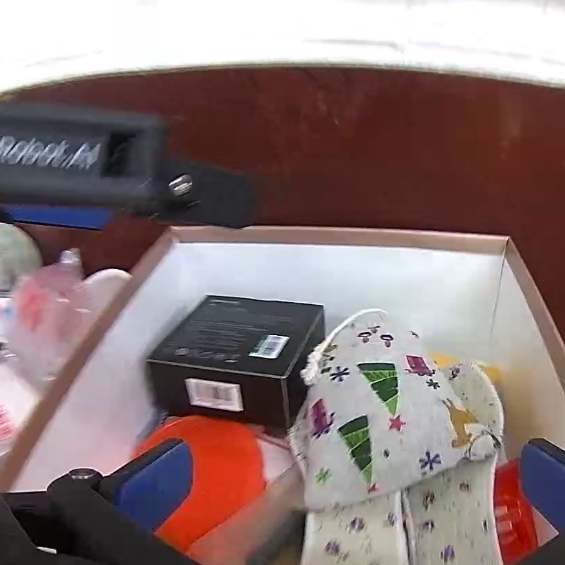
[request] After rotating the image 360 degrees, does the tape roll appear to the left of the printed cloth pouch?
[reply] yes
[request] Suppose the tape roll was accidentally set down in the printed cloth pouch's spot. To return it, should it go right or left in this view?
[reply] left
